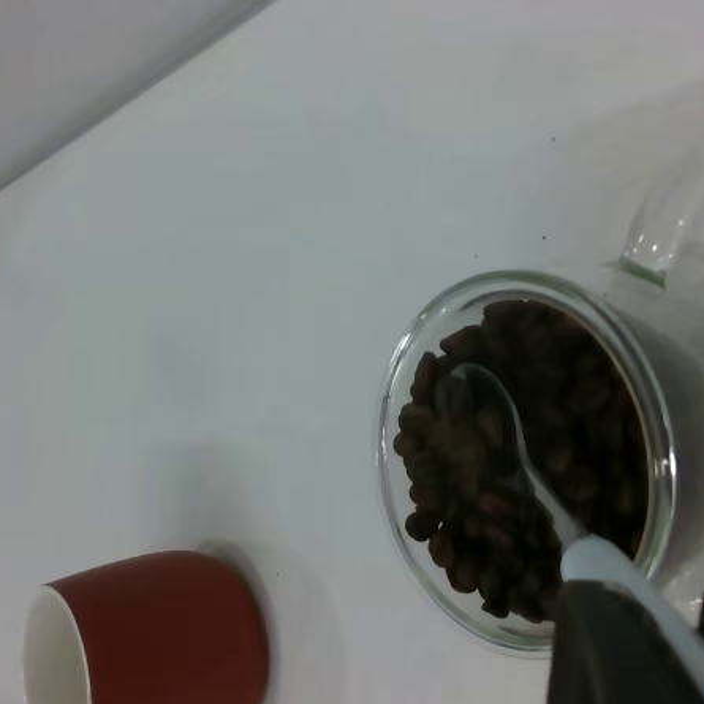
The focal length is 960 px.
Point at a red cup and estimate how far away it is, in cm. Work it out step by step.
Location: (147, 647)
Endpoints: (24, 655), (266, 655)
Size in the image = 266 - 24 = 242 px
Physical size ≈ 11.0 cm
Distance = focal length · physical size / size in the image = 960 · 11.0 / 242 = 43.6 cm
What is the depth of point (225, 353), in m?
0.457
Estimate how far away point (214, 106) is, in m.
0.460
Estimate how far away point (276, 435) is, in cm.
42.6
